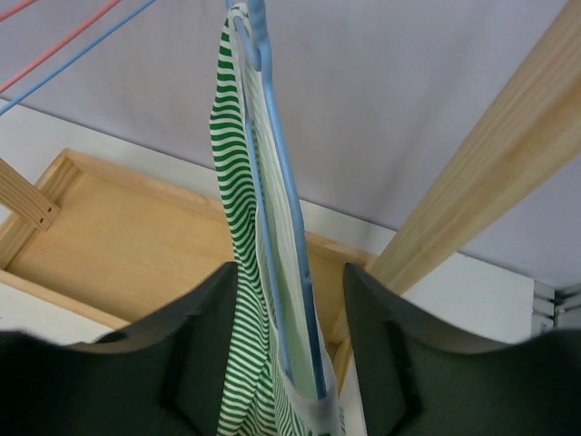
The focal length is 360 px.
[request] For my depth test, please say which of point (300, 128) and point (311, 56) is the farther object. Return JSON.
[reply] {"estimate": "point (300, 128)"}
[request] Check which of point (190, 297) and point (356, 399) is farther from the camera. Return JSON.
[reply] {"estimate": "point (356, 399)"}
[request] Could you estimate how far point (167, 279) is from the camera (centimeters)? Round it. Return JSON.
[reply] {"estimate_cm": 57}
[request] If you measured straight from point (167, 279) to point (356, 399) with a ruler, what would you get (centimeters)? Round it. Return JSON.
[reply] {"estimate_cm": 34}
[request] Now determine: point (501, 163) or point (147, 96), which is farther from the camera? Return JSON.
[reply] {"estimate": "point (147, 96)"}
